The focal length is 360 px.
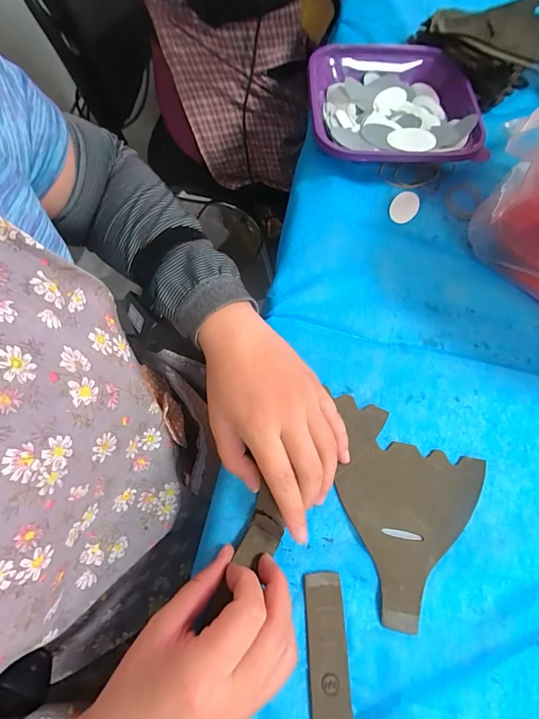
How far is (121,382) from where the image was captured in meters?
0.260

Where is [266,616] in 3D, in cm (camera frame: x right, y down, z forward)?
(-0.1, 14.9, 21.7)

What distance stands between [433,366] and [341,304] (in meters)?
0.101

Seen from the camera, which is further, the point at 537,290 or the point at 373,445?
the point at 537,290

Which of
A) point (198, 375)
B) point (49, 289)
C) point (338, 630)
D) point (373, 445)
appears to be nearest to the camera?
point (49, 289)

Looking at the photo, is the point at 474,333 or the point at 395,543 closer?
the point at 395,543

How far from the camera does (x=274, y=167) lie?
0.749 meters

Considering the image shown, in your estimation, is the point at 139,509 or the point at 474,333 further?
the point at 474,333

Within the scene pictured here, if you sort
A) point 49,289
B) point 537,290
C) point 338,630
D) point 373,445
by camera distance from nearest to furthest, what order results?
point 49,289
point 338,630
point 373,445
point 537,290

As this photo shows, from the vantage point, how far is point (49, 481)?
20.5 centimetres

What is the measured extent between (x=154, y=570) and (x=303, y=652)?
0.560 ft

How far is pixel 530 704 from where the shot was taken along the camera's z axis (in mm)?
248

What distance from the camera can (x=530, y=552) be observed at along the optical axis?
0.906 feet

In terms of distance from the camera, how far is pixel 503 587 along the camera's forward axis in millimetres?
268

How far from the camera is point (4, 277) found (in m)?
0.195

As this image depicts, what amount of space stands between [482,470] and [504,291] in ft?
0.577

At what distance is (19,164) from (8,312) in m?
0.102

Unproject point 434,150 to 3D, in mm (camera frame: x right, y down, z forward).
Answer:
(180, -228, 382)

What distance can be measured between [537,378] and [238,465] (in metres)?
0.278

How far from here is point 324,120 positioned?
0.398 meters

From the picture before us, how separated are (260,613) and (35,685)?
0.188 meters

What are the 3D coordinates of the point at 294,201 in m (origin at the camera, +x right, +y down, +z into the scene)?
(0.028, -0.181, 0.401)

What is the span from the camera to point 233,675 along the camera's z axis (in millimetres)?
200
